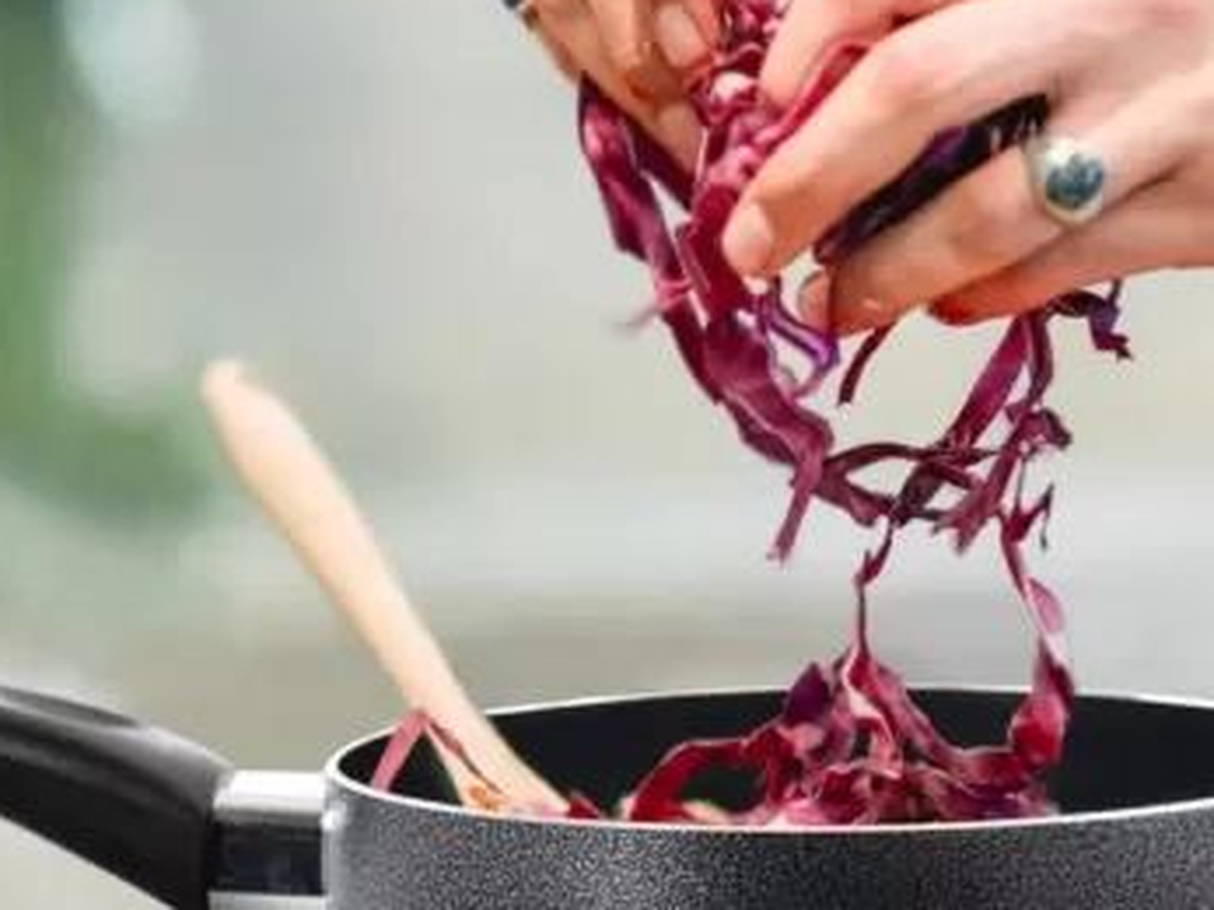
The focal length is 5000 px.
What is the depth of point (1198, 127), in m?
0.833
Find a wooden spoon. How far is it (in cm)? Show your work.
Pixel: (355, 572)
Opposite edges: (211, 369), (558, 810)
Size in the image = √((558 − 211)² + (810 − 369)²) = 561 px
Actual size ≈ 10.4 cm
Distance = focal length × actual size ÷ size in the image = 5000 × 10.4 ÷ 561 = 92.7 cm
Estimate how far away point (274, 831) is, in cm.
87.9
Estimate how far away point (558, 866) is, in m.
0.777
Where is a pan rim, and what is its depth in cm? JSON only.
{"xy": [879, 831], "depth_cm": 76.8}
